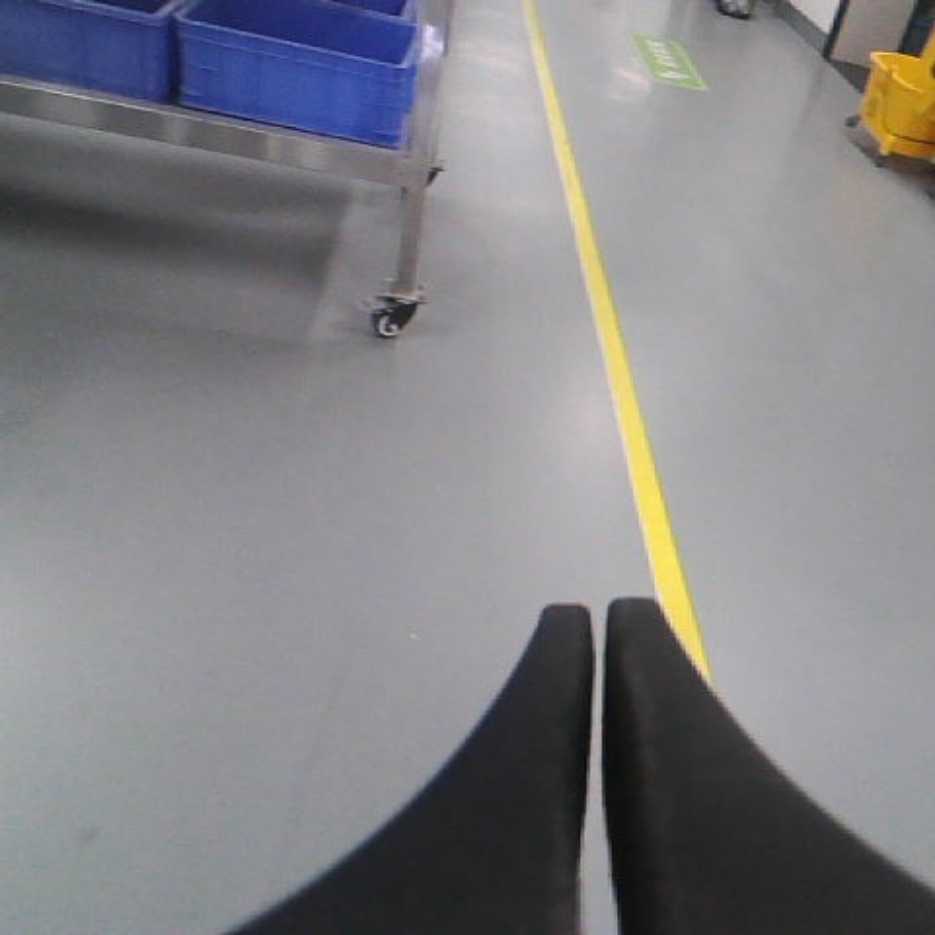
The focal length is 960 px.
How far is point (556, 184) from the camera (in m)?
2.947
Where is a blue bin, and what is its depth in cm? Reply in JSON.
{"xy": [314, 67], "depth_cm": 176.3}
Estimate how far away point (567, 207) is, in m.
2.824
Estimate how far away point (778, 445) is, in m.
2.035
